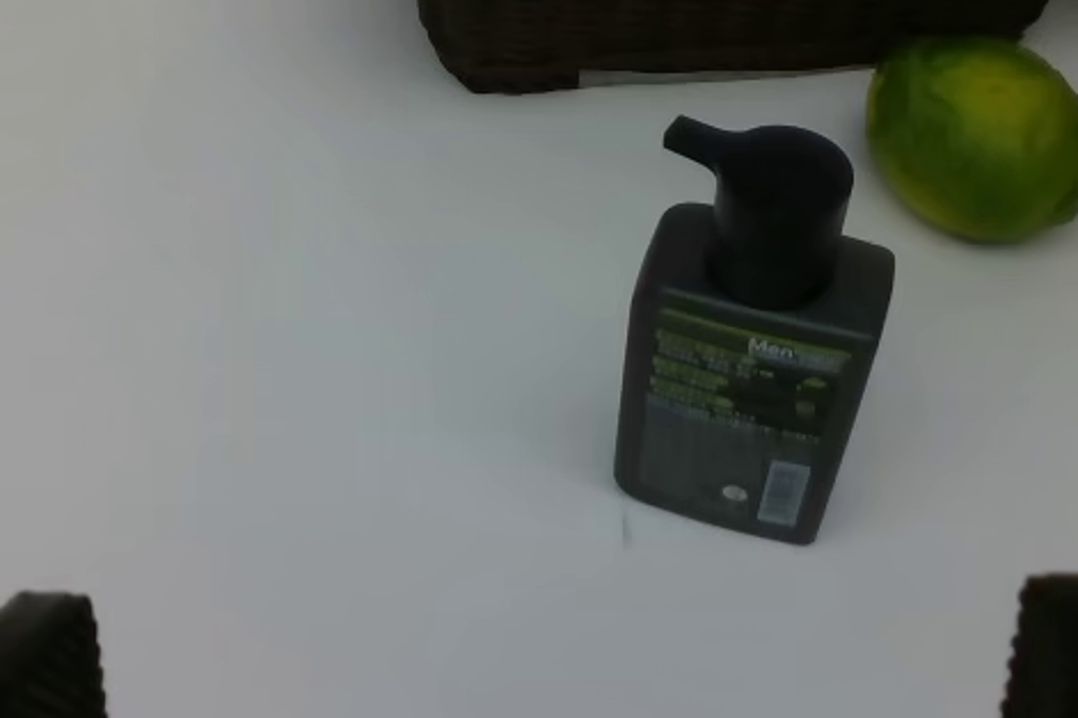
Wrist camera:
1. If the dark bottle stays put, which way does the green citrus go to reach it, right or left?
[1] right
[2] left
[2] left
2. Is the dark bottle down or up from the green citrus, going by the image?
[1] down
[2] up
[1] down
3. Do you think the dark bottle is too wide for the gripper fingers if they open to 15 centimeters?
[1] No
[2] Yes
[1] No
